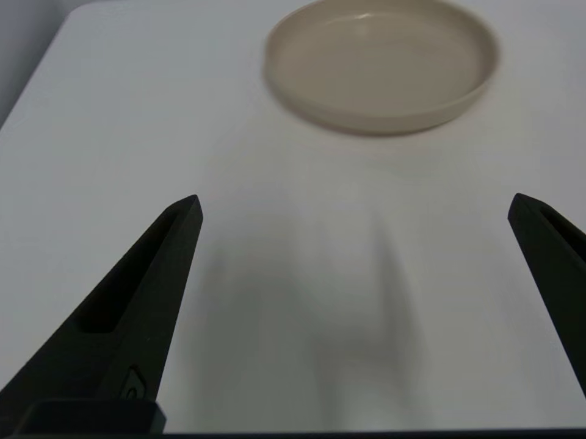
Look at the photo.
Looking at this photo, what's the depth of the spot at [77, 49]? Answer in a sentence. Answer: The estimated depth of the spot at [77, 49] from the camera is 47.0 cm.
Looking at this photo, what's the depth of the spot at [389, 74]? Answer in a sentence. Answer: The estimated depth of the spot at [389, 74] from the camera is 37.0 cm.
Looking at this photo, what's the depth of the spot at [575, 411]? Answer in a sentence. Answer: The estimated depth of the spot at [575, 411] from the camera is 18.0 cm.
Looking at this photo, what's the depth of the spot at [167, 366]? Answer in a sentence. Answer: The estimated depth of the spot at [167, 366] from the camera is 22.5 cm.
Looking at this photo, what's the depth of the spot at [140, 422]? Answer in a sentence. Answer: The estimated depth of the spot at [140, 422] from the camera is 5.8 cm.
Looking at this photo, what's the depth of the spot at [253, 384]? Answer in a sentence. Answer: The estimated depth of the spot at [253, 384] from the camera is 21.2 cm.
